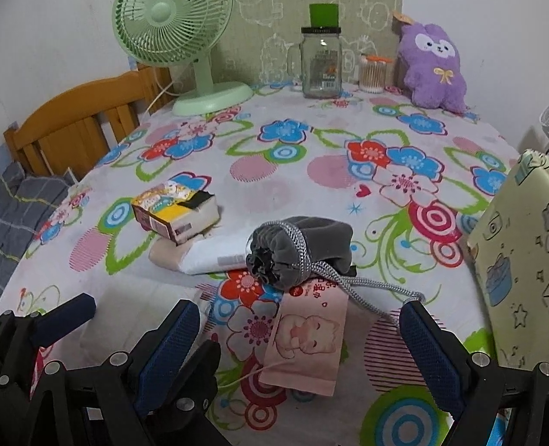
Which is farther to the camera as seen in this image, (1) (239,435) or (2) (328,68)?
(2) (328,68)

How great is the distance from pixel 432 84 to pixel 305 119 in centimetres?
26.4

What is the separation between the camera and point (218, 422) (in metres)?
0.113

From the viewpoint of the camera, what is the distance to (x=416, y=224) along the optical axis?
20.2 centimetres

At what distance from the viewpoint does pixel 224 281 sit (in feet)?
0.605

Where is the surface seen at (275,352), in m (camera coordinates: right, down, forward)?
(0.000, 0.070, 0.133)

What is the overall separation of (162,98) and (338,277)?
64.9 centimetres

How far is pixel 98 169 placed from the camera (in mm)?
361

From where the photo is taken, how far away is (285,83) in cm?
56.5

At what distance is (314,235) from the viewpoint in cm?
14.6

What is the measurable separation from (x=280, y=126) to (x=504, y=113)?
0.646 metres

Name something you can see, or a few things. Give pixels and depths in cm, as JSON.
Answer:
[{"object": "grey drawstring pouch", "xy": [301, 249], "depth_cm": 14.1}, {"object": "purple plush", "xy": [430, 64], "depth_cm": 37.4}]

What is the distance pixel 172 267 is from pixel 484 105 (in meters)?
0.775

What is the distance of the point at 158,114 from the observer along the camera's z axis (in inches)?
20.39

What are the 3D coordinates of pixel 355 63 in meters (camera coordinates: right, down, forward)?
(0.177, -0.370, 0.511)

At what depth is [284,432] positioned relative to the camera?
107 mm

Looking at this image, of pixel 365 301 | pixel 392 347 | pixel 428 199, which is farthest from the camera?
pixel 428 199

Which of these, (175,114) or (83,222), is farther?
(175,114)
